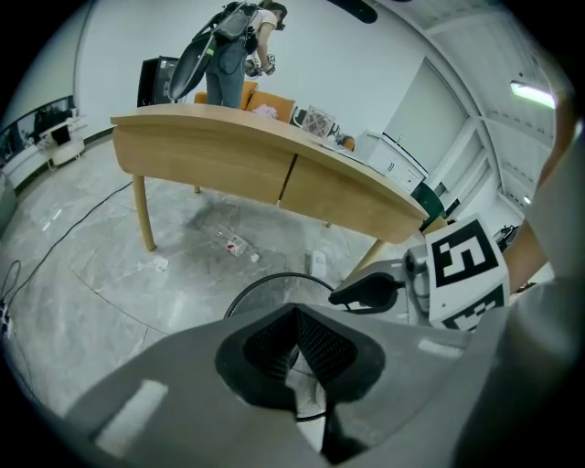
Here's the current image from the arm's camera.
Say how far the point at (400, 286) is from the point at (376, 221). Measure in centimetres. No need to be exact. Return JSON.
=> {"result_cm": 21}
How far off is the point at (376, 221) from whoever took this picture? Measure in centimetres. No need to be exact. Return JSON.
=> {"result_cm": 30}
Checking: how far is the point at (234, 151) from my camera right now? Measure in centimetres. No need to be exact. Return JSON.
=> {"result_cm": 19}
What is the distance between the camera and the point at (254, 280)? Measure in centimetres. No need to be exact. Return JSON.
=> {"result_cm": 47}
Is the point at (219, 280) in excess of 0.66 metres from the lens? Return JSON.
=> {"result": false}
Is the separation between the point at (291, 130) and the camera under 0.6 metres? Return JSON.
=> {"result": true}
